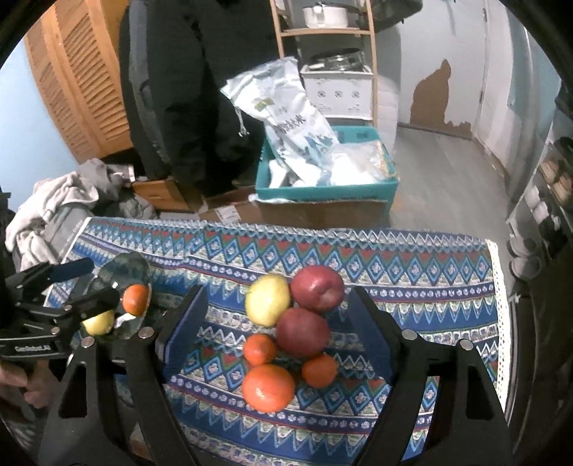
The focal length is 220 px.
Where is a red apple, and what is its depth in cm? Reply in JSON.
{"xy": [317, 287], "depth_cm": 27.9}
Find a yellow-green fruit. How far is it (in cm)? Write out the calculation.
Position in the image: (267, 300)
Endpoints: (251, 320), (284, 277)
Size in pixels = √((284 − 251)² + (320 − 277)²) = 54 px
Real size ≈ 7.7 cm
Distance = focal length × real size ÷ size in pixels = 220 × 7.7 ÷ 54 = 31.4 cm
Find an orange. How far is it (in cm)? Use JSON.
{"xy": [267, 385], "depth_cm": 21.6}
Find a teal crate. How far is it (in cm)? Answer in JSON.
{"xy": [383, 191], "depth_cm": 47.8}
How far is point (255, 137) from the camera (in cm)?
60.5
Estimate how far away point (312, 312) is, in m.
0.26
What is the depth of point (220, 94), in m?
0.51
